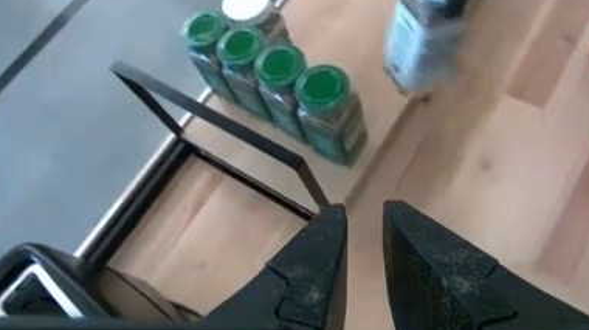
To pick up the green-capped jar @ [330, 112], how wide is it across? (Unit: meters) 0.054 meters
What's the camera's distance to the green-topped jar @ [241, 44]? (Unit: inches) 17.6 inches
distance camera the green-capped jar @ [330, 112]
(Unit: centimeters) 40.1 centimeters
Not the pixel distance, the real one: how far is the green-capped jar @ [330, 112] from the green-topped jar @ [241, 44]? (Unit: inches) 4.3 inches
